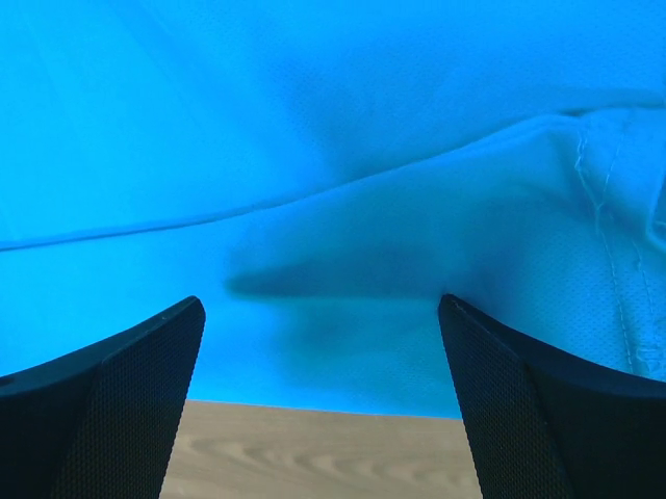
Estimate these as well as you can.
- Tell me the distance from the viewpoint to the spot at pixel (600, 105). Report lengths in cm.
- I'd estimate 11.3 cm.
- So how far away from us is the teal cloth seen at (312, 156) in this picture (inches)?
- Roughly 5.7 in from the viewpoint.
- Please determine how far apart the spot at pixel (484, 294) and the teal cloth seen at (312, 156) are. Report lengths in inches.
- The distance is about 3.0 in.
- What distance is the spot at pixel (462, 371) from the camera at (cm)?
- 12.4 cm or so.
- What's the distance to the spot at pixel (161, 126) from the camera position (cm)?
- I'd estimate 15.7 cm.
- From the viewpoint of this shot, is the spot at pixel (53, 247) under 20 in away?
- Yes
